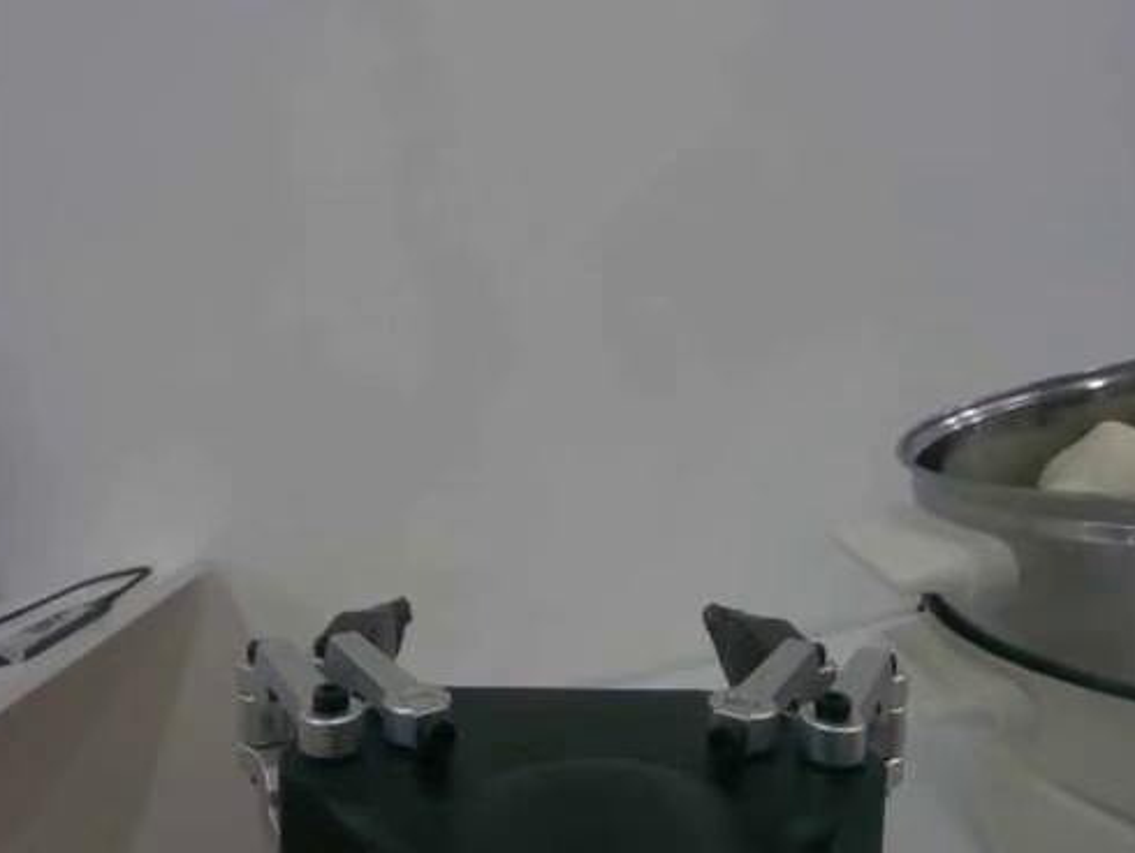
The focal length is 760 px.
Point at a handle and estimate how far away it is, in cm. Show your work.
Pixel: (923, 552)
Opposite edges: (844, 527), (1012, 587)
Apparent size = √((1012 - 844)² + (587 - 527)²) = 178 px
Actual size ≈ 7.8 cm
Distance from the camera = focal length · actual size / apparent size = 760 · 7.8 / 178 = 33.3 cm
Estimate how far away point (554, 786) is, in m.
0.136
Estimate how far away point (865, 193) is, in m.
0.637
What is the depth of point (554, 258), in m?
0.653
